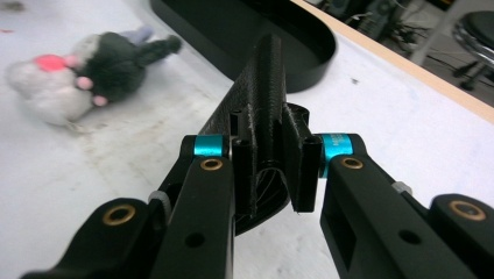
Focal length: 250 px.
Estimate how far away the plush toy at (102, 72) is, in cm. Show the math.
True size: about 12.3 cm
Edges: (26, 101), (180, 43)
Size in pixels = sqrt((180 - 26)^2 + (101 - 43)^2) = 165 px
Depth = focal length * true size / size in pixels = 250 * 12.3 / 165 = 18.6 cm
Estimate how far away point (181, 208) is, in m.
0.060
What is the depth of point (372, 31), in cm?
150.1
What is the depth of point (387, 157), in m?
0.244
